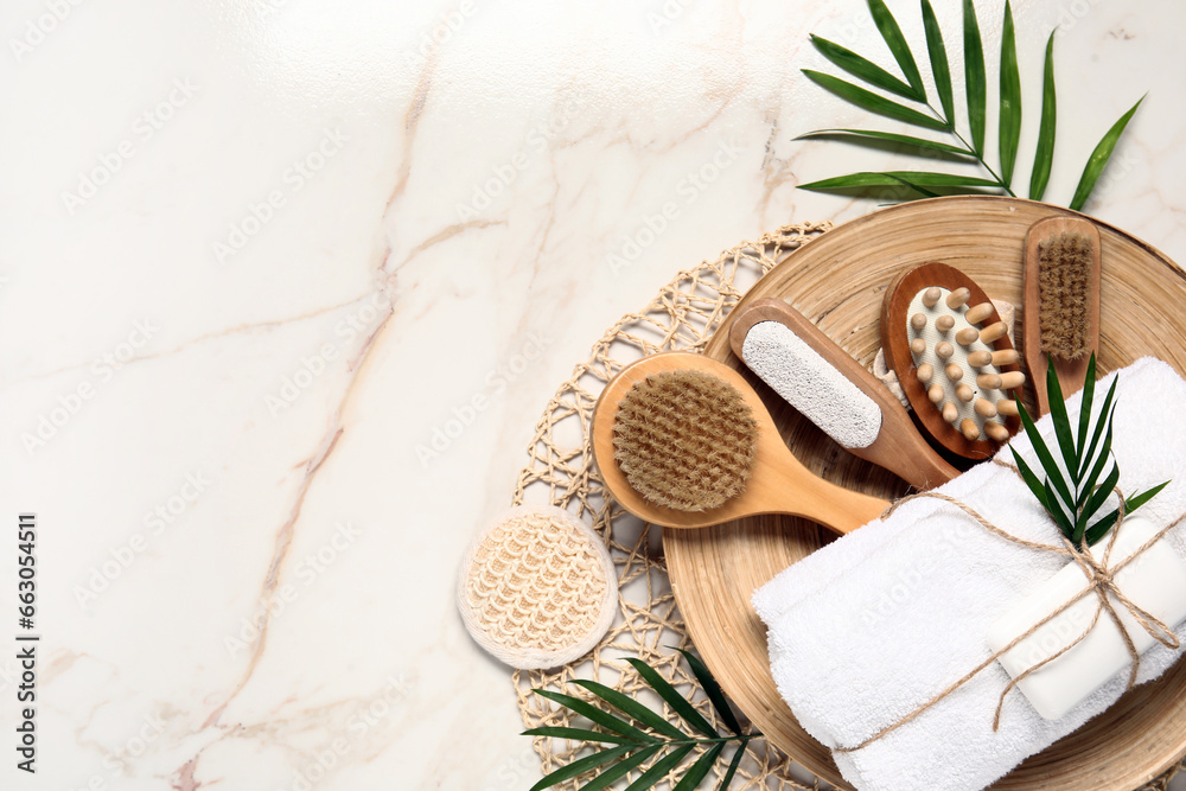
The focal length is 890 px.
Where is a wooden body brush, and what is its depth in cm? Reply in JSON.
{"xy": [707, 450], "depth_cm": 52.1}
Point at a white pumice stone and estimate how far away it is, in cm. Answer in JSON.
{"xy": [811, 384], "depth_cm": 53.5}
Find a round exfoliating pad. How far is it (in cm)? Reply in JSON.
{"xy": [537, 588], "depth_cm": 58.0}
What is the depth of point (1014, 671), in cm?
48.2
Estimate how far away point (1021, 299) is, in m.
0.572
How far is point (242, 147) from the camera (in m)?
0.619
